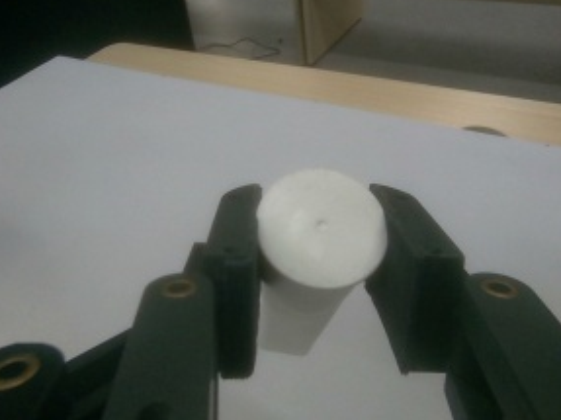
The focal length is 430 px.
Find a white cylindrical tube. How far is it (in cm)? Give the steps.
Position in the image: (323, 233)
Opposite edges: (266, 262), (378, 262)
Span in pixels = 378 − 266 = 112 px
Real span ≈ 2.2 cm
Depth = focal length × real span ÷ span in pixels = 430 × 2.2 ÷ 112 = 8.4 cm
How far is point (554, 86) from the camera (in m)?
1.570
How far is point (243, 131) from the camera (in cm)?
39.3
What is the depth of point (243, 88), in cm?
48.2
